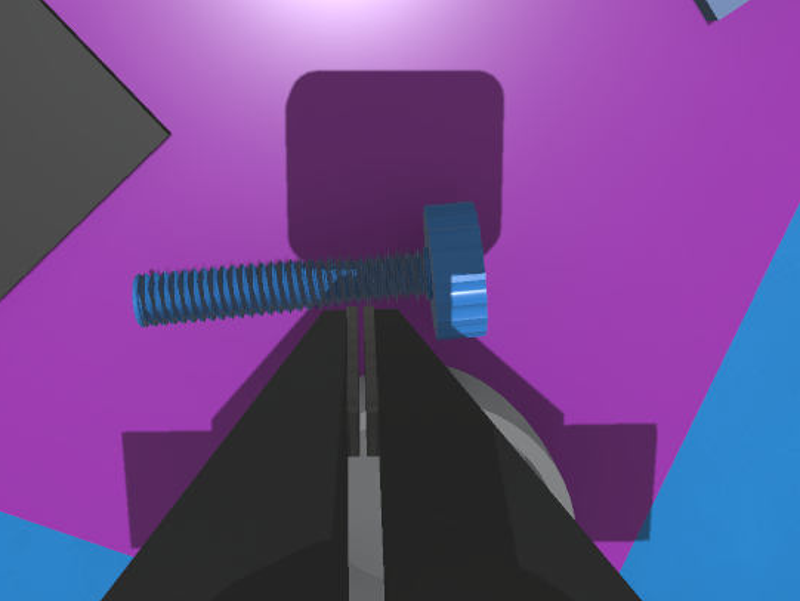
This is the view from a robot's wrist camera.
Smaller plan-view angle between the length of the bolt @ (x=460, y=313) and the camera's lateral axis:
5 degrees
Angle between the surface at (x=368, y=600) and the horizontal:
84 degrees
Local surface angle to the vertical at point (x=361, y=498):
90 degrees
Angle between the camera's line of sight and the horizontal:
74 degrees
